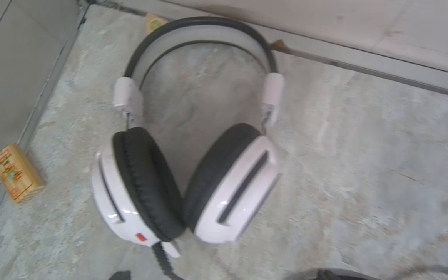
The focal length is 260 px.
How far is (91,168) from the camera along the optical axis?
0.29 metres

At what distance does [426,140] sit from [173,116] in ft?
0.91

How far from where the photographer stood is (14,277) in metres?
0.28

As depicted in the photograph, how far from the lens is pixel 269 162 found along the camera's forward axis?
204mm

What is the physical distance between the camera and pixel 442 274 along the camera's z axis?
249 mm

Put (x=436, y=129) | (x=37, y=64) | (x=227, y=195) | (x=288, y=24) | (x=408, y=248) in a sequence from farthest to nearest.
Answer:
(x=37, y=64)
(x=288, y=24)
(x=436, y=129)
(x=408, y=248)
(x=227, y=195)

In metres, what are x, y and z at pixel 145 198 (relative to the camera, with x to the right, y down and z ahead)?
(-0.057, 0.040, 0.187)

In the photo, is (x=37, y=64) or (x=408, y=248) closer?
(x=408, y=248)

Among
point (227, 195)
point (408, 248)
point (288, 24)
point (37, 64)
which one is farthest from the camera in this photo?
point (37, 64)

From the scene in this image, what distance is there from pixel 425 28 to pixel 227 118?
22.4 centimetres

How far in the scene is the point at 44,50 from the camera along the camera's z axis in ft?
1.17

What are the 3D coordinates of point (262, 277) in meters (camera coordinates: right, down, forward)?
(0.038, 0.127, 0.260)

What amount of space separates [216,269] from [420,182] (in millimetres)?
225

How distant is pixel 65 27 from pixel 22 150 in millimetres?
180

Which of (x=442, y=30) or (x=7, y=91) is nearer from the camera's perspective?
(x=442, y=30)

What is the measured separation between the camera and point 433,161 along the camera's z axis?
269mm

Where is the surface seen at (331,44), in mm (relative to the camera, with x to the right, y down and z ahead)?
(132, -110, 316)

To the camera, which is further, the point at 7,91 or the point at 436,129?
the point at 7,91

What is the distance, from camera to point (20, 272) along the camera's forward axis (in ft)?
0.91

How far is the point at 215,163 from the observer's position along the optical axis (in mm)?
187

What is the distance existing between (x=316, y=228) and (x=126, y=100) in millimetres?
226

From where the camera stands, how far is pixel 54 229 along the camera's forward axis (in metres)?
0.28

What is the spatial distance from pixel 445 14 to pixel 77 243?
0.43 meters
